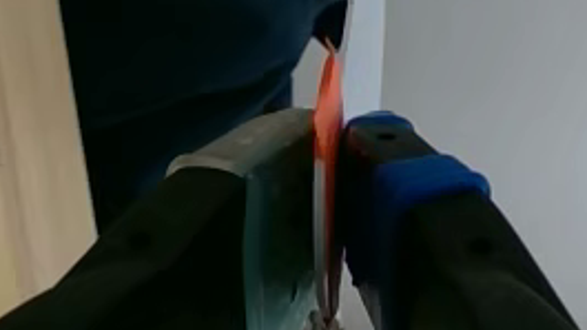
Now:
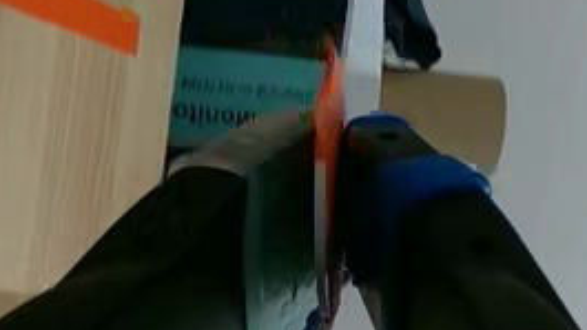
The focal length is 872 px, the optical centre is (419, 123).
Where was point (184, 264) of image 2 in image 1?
on the gripper
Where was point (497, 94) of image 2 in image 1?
out of view
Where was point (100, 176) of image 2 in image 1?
out of view
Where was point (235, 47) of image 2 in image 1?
out of view
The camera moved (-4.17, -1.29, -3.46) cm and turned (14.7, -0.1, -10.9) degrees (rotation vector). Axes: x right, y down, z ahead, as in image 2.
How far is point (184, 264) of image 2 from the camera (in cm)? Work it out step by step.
Match in image 1: it moves with the camera, so can't triangulate
Estimated depth ≈ 8.5 cm
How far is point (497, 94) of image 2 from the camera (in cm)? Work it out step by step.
Match in image 1: out of view, so can't triangulate
Estimated depth ≈ 64.9 cm
